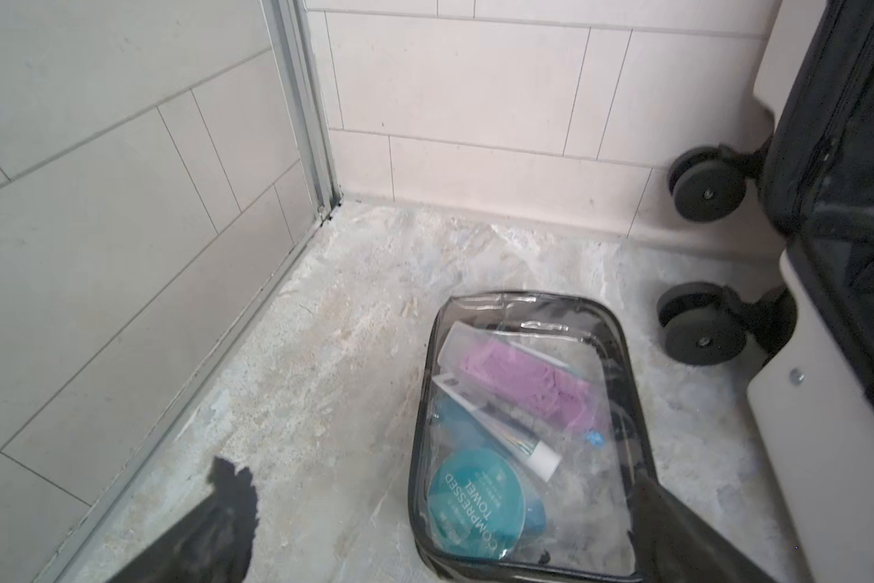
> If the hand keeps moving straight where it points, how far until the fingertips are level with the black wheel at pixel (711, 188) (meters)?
about 0.289 meters
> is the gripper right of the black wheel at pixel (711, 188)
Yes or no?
no
